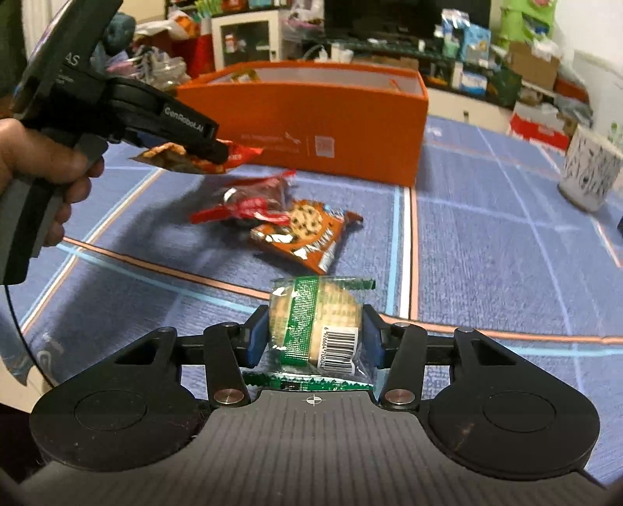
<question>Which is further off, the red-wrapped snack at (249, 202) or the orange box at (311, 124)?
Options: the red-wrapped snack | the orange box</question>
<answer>the orange box</answer>
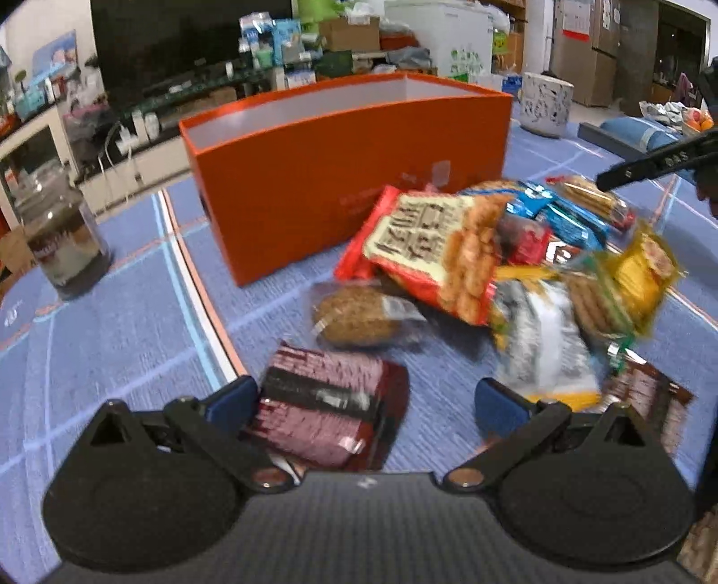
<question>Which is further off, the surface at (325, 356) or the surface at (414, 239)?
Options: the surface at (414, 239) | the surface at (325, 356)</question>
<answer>the surface at (414, 239)</answer>
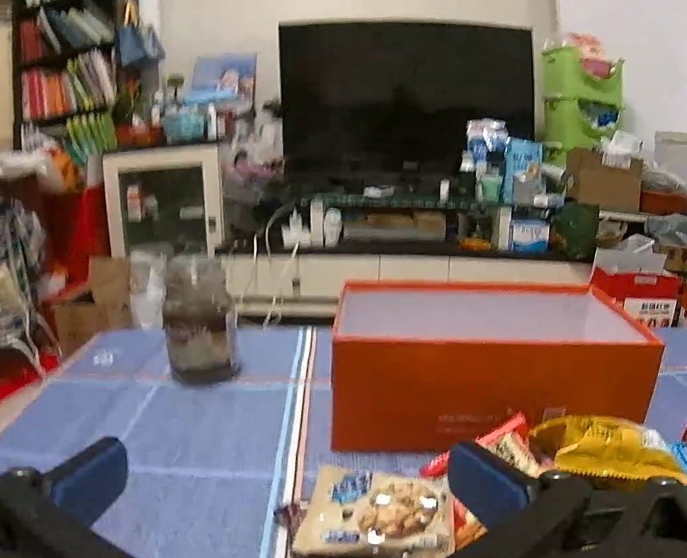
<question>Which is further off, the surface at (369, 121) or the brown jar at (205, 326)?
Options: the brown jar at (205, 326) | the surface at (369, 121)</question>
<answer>the surface at (369, 121)</answer>
